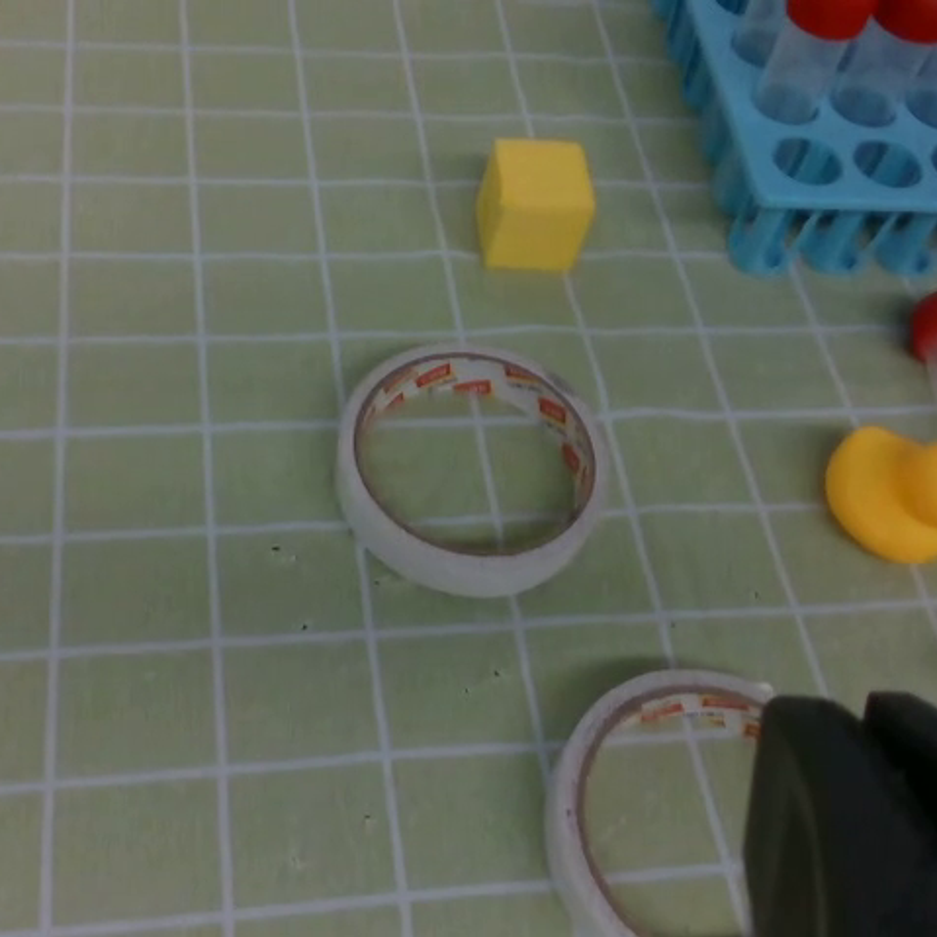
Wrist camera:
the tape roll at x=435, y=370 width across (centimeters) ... 9.6
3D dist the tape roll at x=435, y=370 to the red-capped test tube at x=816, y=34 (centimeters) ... 19.5
